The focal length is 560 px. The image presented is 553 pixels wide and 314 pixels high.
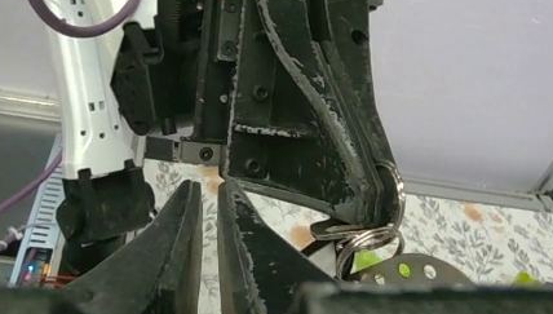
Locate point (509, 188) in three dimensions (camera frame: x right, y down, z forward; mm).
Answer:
(409, 53, 1048)

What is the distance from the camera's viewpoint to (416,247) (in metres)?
0.808

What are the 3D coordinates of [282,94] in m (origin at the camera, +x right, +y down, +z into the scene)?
(0.002, -0.024, 0.219)

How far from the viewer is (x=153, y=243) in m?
0.098

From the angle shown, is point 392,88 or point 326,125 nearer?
point 326,125

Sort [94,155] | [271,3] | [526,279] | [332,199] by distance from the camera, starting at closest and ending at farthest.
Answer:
[332,199], [271,3], [94,155], [526,279]

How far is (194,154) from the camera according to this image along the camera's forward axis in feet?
0.778

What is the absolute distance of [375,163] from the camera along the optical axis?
0.176 m

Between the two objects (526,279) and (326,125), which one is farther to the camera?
(526,279)

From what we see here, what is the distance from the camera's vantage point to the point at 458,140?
3.185 ft

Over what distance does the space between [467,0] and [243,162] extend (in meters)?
0.682

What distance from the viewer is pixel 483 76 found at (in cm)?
89.4

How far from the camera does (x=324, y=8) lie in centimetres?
21.9

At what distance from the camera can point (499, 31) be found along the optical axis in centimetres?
84.8

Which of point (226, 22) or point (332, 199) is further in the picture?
point (226, 22)

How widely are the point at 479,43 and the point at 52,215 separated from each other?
25.61 inches

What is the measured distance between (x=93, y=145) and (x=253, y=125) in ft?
1.106

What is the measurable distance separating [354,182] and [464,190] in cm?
84.7

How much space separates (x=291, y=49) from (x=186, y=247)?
116mm

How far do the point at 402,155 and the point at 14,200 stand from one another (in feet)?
2.050

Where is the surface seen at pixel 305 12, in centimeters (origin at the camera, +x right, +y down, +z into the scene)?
(1.1, -5.6, 21.6)

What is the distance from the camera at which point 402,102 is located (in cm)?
90.9

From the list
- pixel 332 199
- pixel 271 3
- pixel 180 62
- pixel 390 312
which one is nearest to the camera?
pixel 390 312
